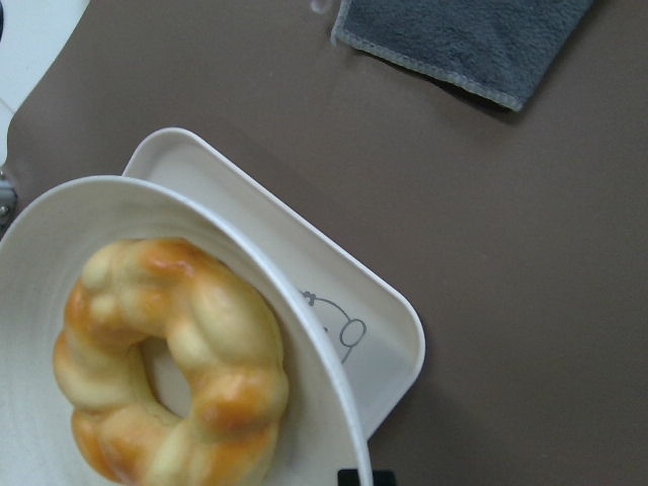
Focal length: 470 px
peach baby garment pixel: not in the image
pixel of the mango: no mango visible
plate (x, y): (x=41, y=244)
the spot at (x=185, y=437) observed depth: 17 cm
